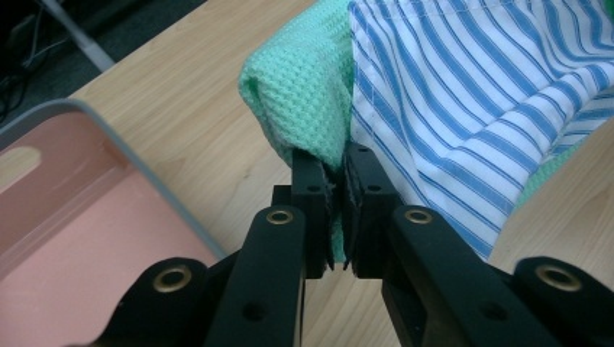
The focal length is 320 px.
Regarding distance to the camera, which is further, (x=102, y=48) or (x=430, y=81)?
(x=102, y=48)

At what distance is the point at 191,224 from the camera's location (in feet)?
0.625

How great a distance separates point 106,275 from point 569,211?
377 millimetres

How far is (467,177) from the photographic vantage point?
0.335 feet

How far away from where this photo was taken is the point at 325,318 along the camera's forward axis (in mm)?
230

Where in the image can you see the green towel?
(309, 107)

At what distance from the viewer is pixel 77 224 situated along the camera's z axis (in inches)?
11.16

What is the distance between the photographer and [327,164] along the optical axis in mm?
92

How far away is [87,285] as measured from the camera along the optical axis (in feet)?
0.844

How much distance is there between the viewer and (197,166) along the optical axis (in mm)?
304

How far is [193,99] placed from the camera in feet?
1.138

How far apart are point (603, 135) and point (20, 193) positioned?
19.60 inches

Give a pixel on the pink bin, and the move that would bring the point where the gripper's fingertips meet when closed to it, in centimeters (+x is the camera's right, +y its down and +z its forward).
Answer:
(65, 217), offset (-23.2, 3.8, 17.5)

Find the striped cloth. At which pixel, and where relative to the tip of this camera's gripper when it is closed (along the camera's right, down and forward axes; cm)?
[477, 94], offset (5.5, -3.2, 0.7)

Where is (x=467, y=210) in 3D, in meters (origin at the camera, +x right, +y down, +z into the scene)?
(0.052, 0.012, 0.102)

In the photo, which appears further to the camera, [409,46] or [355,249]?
[409,46]

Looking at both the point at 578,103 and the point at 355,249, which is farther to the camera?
the point at 578,103

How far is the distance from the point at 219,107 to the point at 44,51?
1.735 metres

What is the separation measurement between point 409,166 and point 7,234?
1.116 ft

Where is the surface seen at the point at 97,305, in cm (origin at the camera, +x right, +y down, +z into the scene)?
(-16.7, 10.6, 24.9)
